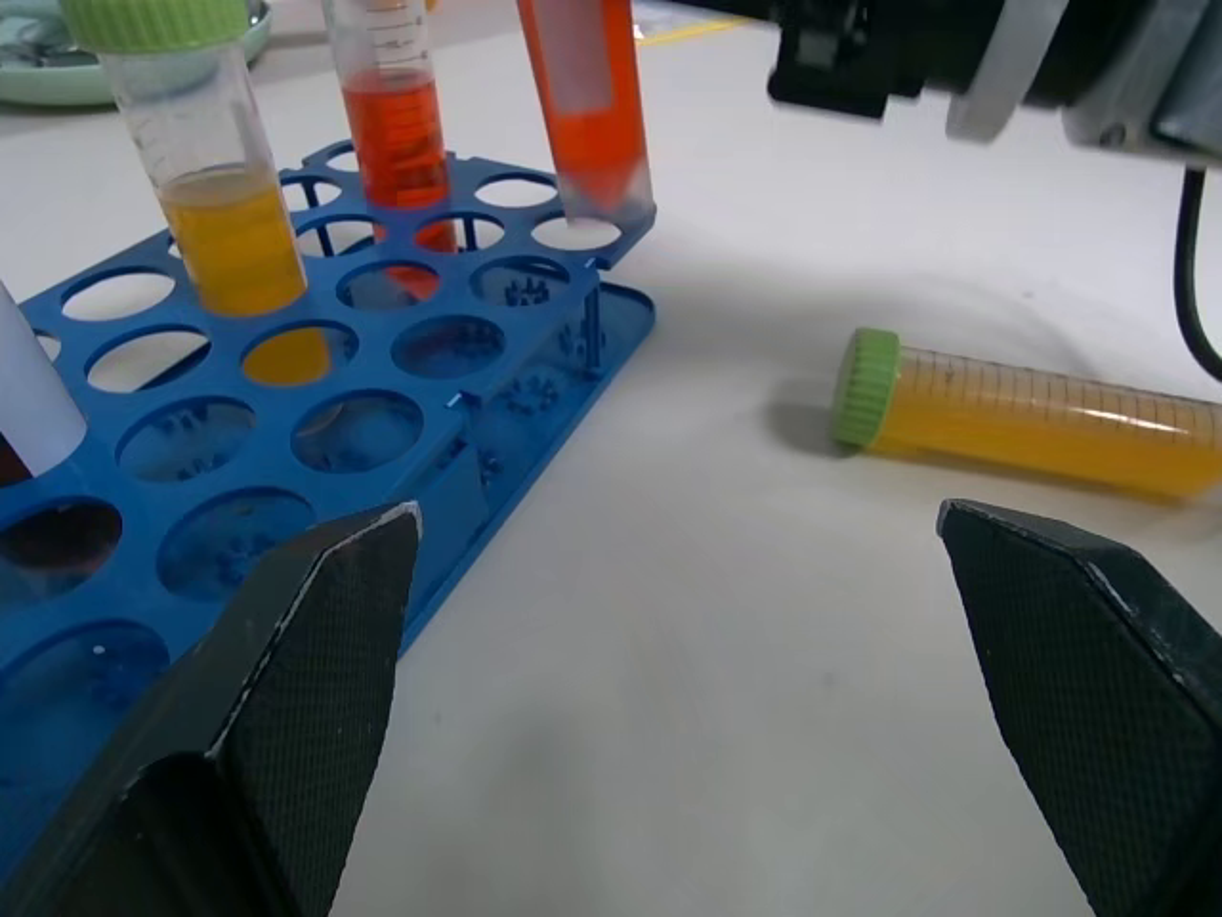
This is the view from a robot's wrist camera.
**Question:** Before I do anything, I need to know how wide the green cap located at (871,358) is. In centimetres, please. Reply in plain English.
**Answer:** The green cap located at (871,358) is approximately 1.6 cm in width.

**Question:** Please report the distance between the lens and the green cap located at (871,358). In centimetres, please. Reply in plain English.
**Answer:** Relative to the camera, the green cap located at (871,358) sits at a depth of 21.1 cm.

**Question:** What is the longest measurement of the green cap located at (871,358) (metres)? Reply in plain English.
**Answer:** The object referred to as the green cap located at (871,358) is roughly 0.033 m long.

